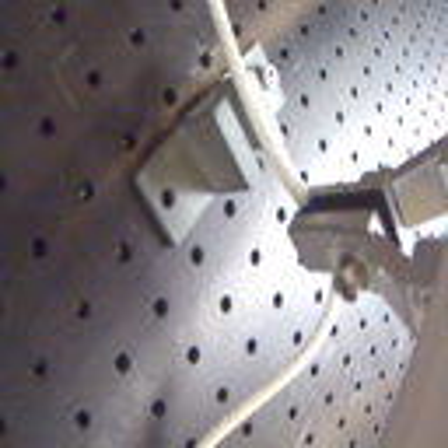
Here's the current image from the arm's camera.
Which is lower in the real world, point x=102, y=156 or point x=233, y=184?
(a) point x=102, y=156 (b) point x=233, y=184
(a) point x=102, y=156
